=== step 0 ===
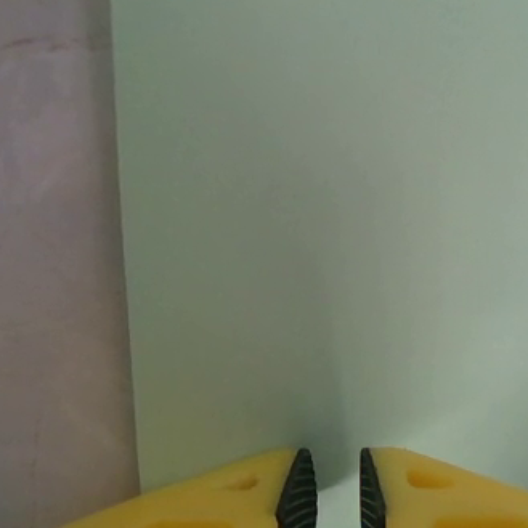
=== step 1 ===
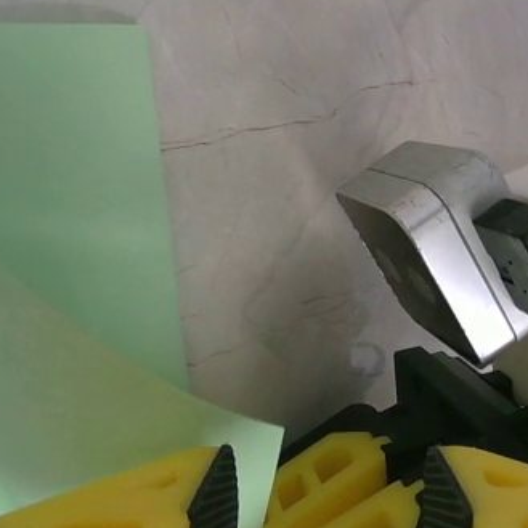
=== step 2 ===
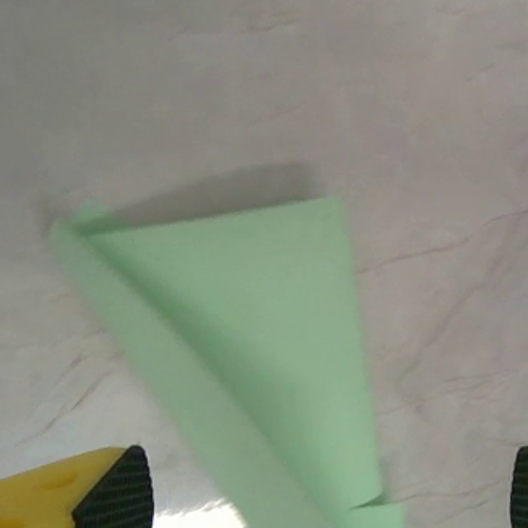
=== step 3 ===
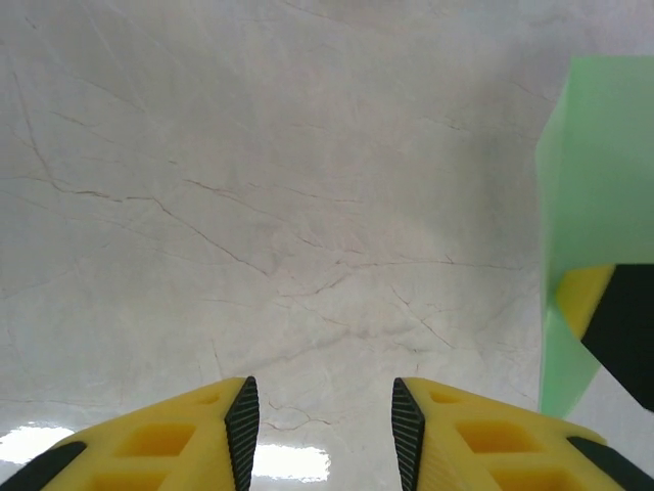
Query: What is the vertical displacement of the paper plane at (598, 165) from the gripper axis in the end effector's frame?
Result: 0.8 in up.
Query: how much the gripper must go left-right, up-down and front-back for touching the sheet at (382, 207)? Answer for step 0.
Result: 0.3 in to the right, 1.5 in up, 0.5 in forward.
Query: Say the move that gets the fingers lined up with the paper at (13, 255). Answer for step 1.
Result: 2.2 in to the left, 0.8 in up.
